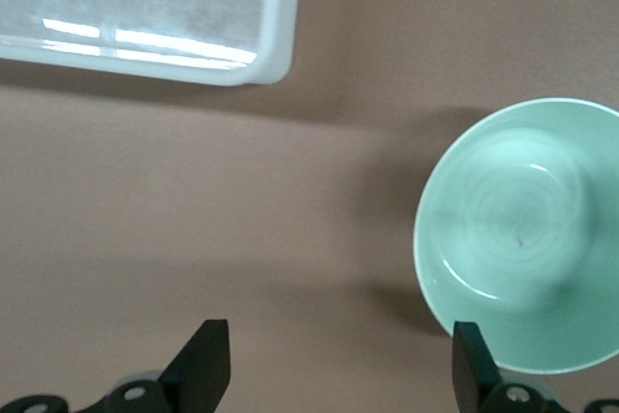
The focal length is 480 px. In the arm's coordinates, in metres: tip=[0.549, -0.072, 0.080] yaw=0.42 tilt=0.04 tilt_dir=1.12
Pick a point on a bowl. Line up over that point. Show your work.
Bowl: pixel (552, 232)
Going straight down, the gripper lands at: (344, 286)
Error right in the image: about 0.108 m
Error up in the image: about 0.025 m
Image right, in the arm's axes = (cos(yaw), sin(yaw)) = (cos(0.42), sin(0.42)) = (0.913, 0.408)
Image up, in the arm's axes = (-sin(yaw), cos(yaw)) = (-0.408, 0.913)
Move = error right * image right + error up * image up = 0.108 * (0.913, 0.408) + 0.025 * (-0.408, 0.913) = (0.088, 0.067) m
New position = tip + move = (0.549, -0.072) + (0.088, 0.067) = (0.637, -0.005) m
Length of the move = sqrt(0.088^2 + 0.067^2) = 0.111 m
Lined up before the move (within 0.02 m)? 0.111 >= 0.02, so no
